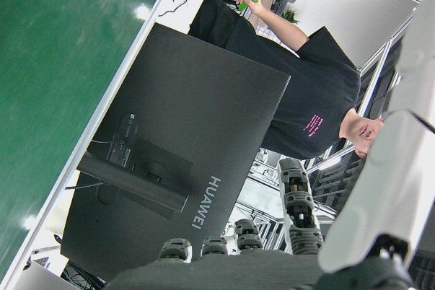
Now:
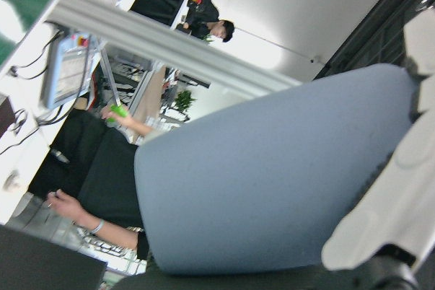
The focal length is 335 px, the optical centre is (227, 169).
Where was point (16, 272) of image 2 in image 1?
[212, 77]
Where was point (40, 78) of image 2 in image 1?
out of view
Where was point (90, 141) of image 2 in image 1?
[222, 27]
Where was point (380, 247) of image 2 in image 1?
on the gripper
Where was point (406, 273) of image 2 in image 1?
on the gripper
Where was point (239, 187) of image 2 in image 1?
out of view
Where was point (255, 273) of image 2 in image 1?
out of view
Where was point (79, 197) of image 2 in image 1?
hidden
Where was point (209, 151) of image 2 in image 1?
out of view
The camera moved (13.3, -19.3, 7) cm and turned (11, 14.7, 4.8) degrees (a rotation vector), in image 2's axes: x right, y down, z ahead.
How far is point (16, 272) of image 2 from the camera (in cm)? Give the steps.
Match in image 1: (212, 77)
Lens distortion: small
Without the rotation = (212, 77) rotated by (-11, -14.7, -4.8) degrees = (120, 146)
Shift in y = 146 - 272 = -126 px
Pixels from centre = 146 - 169 = -23 px
Depth = (focal length · move down - pixels from centre · move ahead) / shift = (335 · (-19.3) - (-23) · 7) / (-126) = (-6465.5 - (-161)) / (-126) = -6304.5 / (-126) = 50.0 cm
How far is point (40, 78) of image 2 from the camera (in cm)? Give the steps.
Match in image 1: out of view, so can't triangulate
Estimated depth ≈ 93.5 cm
